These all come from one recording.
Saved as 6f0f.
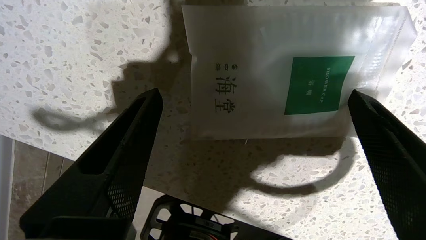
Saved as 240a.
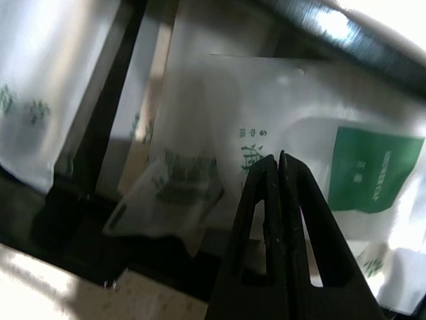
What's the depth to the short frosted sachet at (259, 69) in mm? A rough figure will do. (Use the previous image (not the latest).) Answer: 118
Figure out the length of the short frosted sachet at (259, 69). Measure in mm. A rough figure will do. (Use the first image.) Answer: 96
